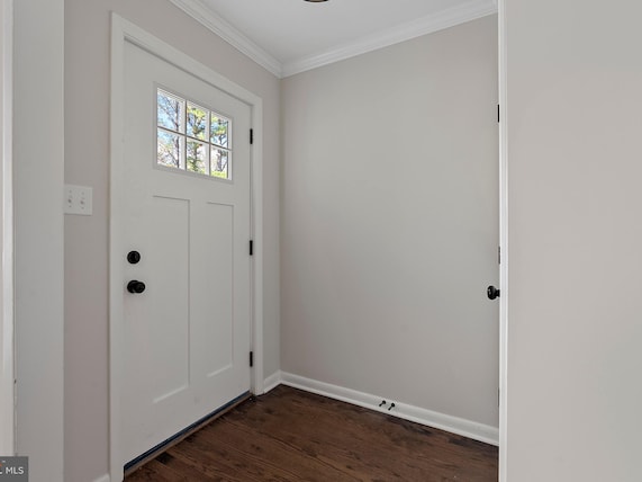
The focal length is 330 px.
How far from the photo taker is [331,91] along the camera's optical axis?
233 centimetres

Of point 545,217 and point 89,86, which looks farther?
point 89,86

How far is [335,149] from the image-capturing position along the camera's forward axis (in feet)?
7.58

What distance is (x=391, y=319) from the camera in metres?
2.14

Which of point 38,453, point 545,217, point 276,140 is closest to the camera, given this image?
point 545,217

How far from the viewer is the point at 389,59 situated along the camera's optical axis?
2.12 m

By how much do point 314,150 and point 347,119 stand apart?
0.32m

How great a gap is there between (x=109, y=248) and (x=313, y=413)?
1551mm

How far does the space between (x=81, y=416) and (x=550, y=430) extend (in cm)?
165

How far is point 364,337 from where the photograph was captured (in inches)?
87.7

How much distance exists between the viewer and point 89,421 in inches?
53.9

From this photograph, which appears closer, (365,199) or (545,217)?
(545,217)

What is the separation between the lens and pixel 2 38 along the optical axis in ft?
3.39

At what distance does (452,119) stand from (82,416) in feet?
7.78

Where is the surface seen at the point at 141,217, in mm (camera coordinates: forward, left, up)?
(1607, 906, 116)

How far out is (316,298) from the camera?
7.86 feet

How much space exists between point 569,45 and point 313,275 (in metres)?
1.95

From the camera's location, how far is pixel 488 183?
1849 millimetres

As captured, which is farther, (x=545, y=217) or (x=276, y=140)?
(x=276, y=140)

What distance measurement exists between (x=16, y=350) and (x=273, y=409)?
1486 millimetres

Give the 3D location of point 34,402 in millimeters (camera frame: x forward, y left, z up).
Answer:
(1101, 1000, -562)

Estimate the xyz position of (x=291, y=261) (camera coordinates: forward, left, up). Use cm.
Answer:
(250, 23, -16)

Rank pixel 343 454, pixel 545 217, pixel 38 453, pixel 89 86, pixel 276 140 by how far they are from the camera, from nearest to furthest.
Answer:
pixel 545 217, pixel 38 453, pixel 89 86, pixel 343 454, pixel 276 140
